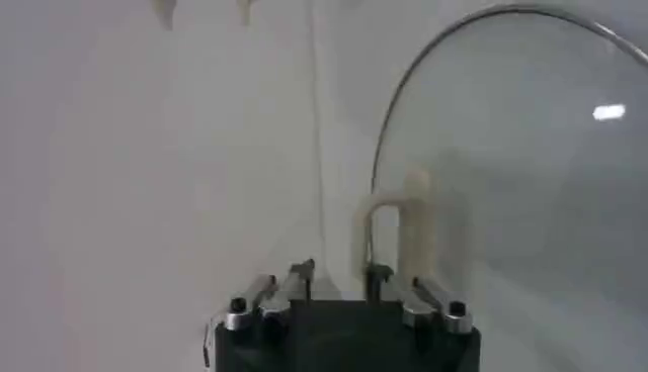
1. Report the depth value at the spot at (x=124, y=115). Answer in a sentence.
The spot at (x=124, y=115) sits 53.7cm from the camera.
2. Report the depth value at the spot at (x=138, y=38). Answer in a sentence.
The spot at (x=138, y=38) sits 52.6cm from the camera.
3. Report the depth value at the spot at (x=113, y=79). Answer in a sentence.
The spot at (x=113, y=79) sits 52.7cm from the camera.
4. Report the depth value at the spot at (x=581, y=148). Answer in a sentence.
The spot at (x=581, y=148) sits 14.6cm from the camera.
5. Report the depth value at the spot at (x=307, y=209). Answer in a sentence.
The spot at (x=307, y=209) sits 61.7cm from the camera.
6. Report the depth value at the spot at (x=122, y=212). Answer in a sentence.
The spot at (x=122, y=212) sits 55.6cm from the camera.
